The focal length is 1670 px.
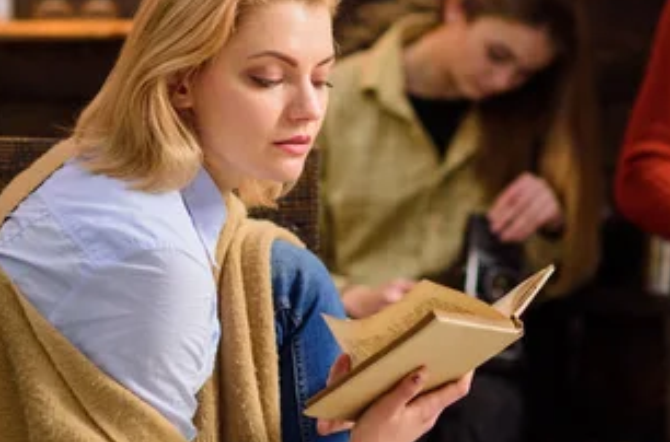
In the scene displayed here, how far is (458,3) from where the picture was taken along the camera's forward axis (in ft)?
10.2

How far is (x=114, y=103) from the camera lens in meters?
1.57

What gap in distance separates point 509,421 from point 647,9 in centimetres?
105

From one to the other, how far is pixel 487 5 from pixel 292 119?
4.98 ft

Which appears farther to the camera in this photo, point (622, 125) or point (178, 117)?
point (622, 125)

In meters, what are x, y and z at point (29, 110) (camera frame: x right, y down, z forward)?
(-0.66, -0.24, 3.65)

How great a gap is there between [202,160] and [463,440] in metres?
1.46

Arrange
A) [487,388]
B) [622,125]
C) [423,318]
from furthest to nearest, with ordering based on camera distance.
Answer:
[622,125] → [487,388] → [423,318]

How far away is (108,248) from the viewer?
1485 millimetres

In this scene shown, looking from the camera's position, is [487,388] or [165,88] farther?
[487,388]

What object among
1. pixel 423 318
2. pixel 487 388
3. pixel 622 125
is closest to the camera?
pixel 423 318

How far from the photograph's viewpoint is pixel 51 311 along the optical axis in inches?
59.0

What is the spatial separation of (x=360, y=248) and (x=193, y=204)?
1.53 meters

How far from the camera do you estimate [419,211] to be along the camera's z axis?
3.13m

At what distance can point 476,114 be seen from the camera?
3.12 meters

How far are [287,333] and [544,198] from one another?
1491 mm

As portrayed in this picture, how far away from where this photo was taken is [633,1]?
357 cm

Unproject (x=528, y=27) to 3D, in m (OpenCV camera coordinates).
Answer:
(0.35, -0.35, 3.04)

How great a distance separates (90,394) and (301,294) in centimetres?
26

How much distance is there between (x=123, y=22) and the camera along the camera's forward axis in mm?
3418

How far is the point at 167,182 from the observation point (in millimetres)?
1536

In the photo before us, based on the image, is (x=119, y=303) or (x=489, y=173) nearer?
(x=119, y=303)

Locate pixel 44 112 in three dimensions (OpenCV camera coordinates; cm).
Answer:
(-63, -24, 365)
